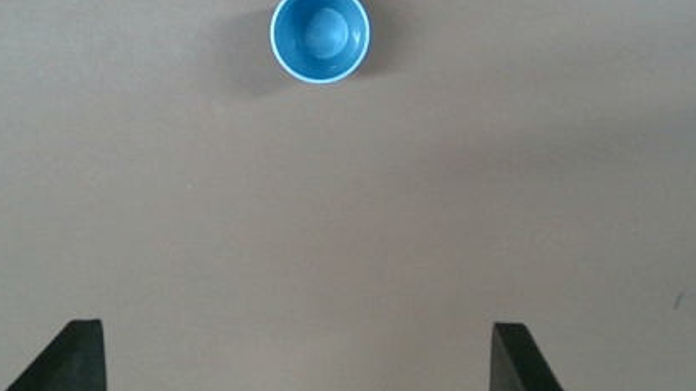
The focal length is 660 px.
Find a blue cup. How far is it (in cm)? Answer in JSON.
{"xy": [320, 29], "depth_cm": 60.6}
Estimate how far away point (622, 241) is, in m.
0.644
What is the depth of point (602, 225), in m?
0.642
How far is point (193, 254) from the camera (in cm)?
64.2
